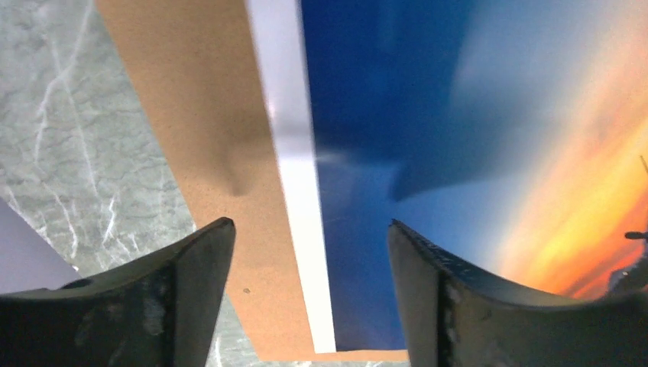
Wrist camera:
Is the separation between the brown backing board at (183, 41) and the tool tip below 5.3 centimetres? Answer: No.
